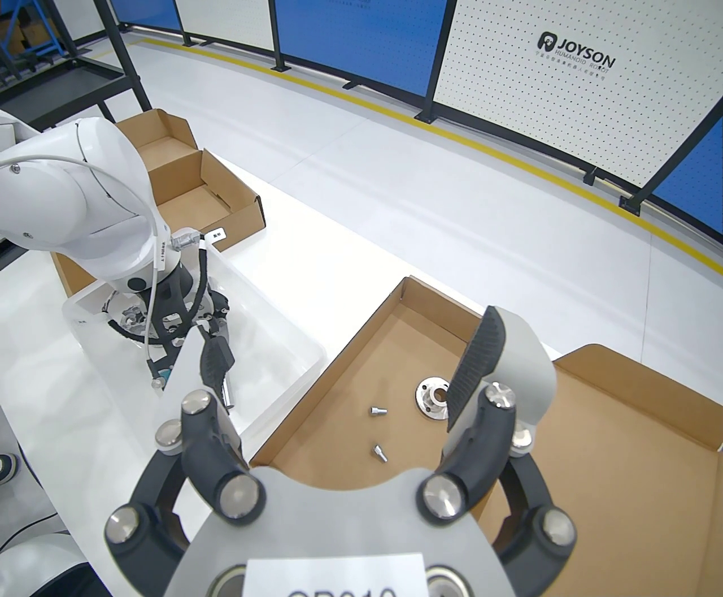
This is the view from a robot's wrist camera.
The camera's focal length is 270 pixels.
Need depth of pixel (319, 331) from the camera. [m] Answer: About 0.404 m.
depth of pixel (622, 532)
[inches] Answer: Approximately 9.2 in.
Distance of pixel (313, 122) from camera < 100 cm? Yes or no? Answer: no
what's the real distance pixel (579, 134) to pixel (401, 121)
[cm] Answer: 91.3 cm or so.
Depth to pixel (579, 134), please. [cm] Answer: Looks like 125.6 cm.
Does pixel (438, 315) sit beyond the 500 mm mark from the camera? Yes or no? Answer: no
